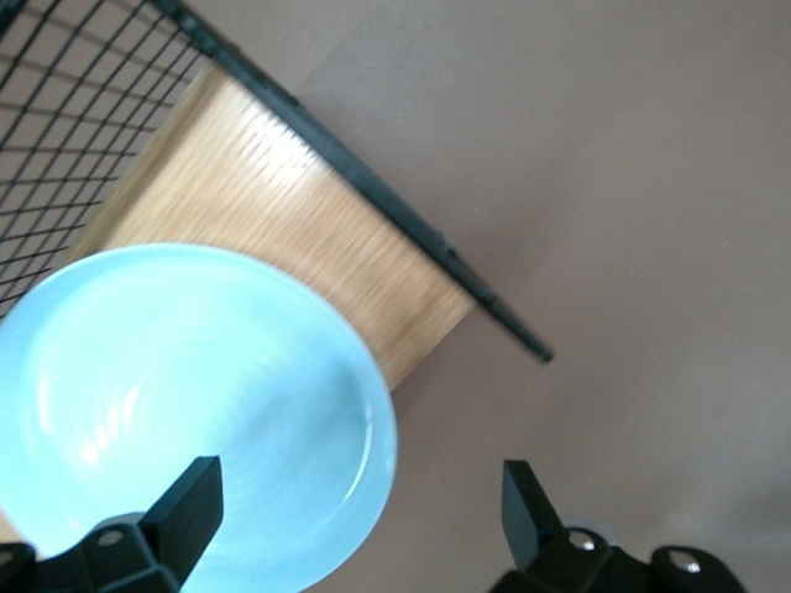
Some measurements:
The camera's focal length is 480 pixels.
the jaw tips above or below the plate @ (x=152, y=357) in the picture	below
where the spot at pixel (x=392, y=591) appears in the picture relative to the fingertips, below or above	below
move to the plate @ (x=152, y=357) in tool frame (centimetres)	10.0 left, then 2.7 up, then 5.5 forward
